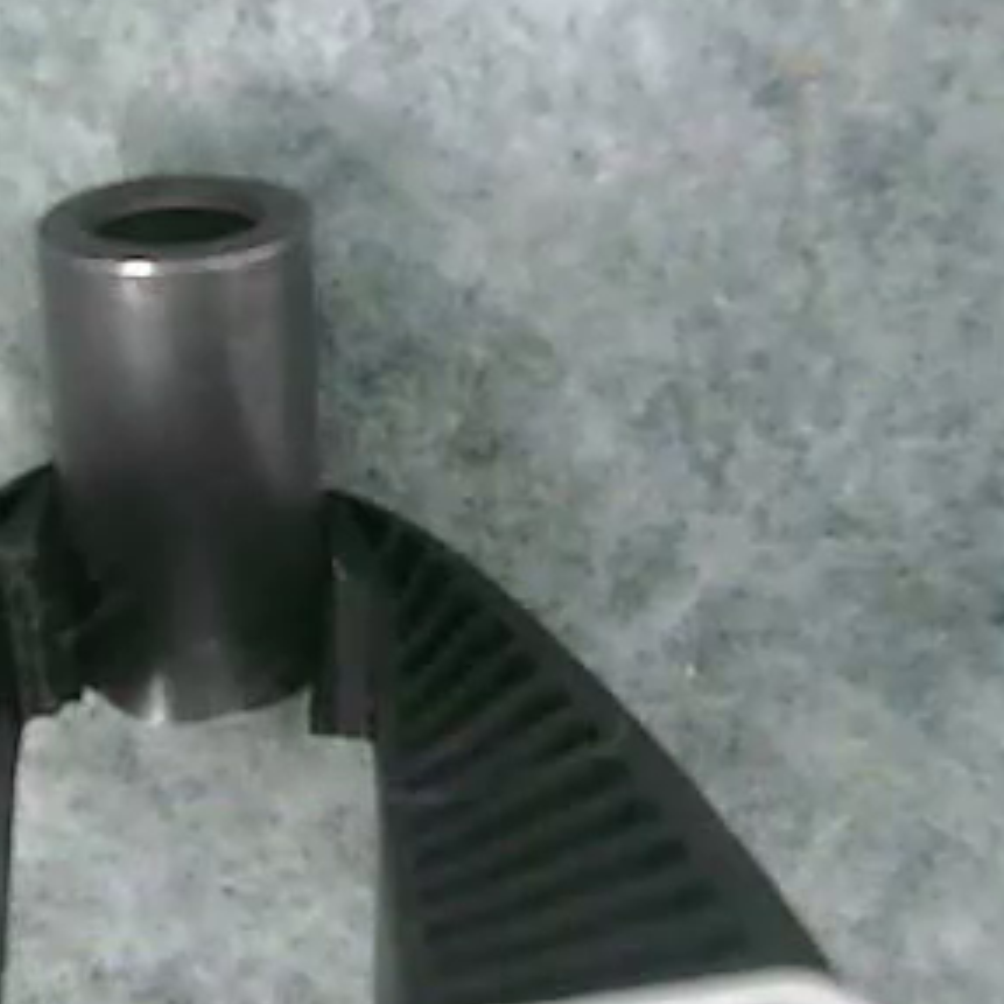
Determine the physical width of the dark sleeve near (x=173, y=435).
1.8 cm or so.

I'd like the distance from the camera to the dark sleeve near (x=173, y=435).
I'd say 10.4 cm.

Whats the length of the dark sleeve near (x=173, y=435)
3.8 cm, roughly.

